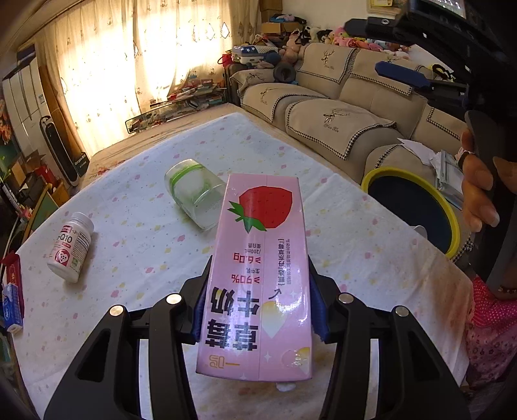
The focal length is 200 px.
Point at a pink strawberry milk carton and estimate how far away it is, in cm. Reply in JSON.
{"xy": [258, 275], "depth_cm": 9.0}
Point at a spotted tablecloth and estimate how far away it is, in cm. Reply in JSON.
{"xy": [145, 233], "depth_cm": 21.0}
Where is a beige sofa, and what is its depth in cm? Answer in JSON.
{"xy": [339, 123], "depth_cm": 99.8}
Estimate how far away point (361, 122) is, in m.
0.957
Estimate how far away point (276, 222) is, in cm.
10.8
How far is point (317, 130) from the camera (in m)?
1.118
